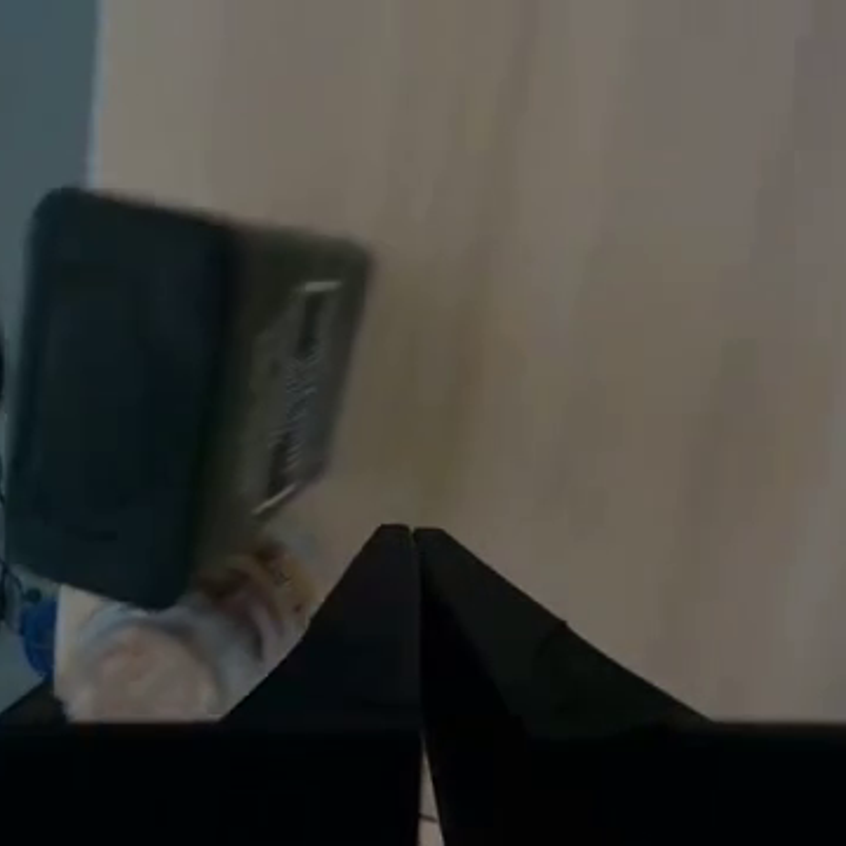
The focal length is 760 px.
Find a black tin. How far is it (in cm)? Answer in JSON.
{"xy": [179, 386], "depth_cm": 9.8}
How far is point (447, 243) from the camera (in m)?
0.164
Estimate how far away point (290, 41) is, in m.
0.164
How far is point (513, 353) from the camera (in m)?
0.164
